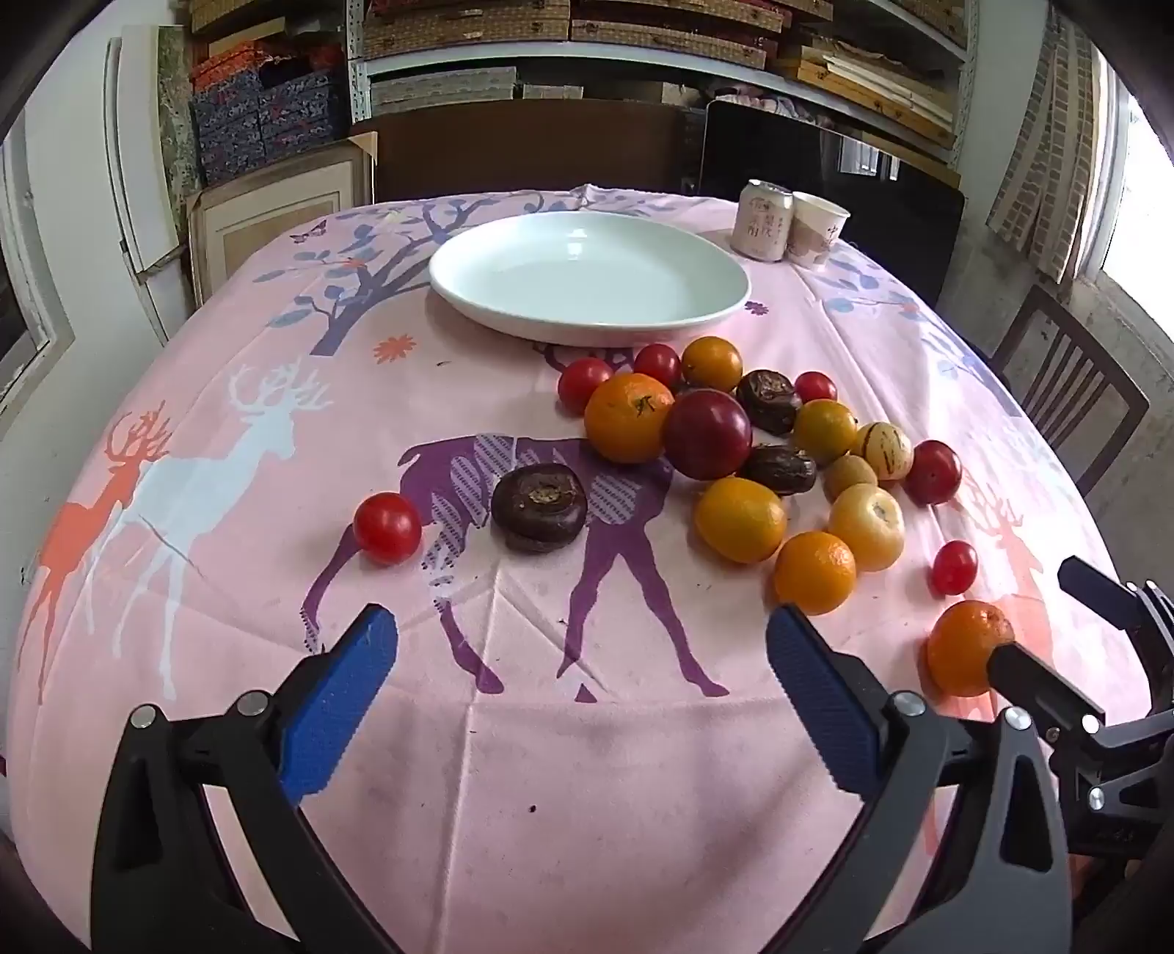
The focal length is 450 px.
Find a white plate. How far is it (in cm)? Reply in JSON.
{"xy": [588, 279], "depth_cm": 35.6}
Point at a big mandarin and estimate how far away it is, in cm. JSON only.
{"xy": [625, 412], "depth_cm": 20.4}
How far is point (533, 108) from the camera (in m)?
0.85
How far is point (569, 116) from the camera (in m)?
0.87
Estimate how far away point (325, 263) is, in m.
0.40
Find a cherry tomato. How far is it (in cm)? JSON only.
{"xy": [389, 531], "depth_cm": 17.1}
